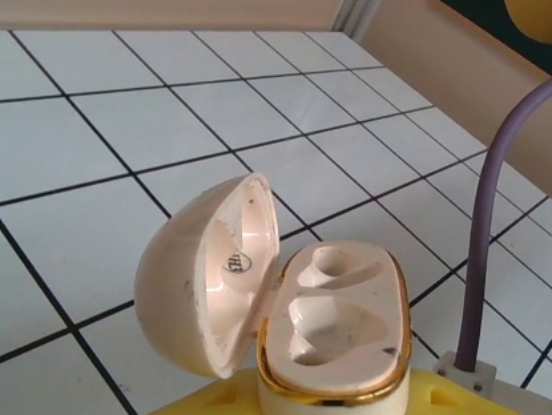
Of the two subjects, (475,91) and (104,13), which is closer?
(104,13)

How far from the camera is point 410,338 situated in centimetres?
7.6

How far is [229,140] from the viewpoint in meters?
0.481

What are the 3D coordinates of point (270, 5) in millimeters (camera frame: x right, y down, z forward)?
(-7, -284, 746)

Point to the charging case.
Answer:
[331,349]

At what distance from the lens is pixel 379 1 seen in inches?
32.85

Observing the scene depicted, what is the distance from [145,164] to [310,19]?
513mm

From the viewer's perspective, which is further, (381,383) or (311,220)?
(311,220)

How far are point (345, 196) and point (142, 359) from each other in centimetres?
25.4

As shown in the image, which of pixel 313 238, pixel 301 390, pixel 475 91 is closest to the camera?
pixel 301 390

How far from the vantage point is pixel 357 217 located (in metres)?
0.466

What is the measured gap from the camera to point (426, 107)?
2.382ft

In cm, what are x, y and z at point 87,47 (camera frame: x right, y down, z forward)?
(-17.6, -15.0, 50.7)

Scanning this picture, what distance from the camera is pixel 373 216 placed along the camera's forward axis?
1.566ft

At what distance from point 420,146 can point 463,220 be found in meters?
0.125

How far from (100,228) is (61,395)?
11.8 centimetres

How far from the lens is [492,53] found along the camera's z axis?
73.5cm

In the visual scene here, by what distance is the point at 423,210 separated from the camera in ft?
1.696
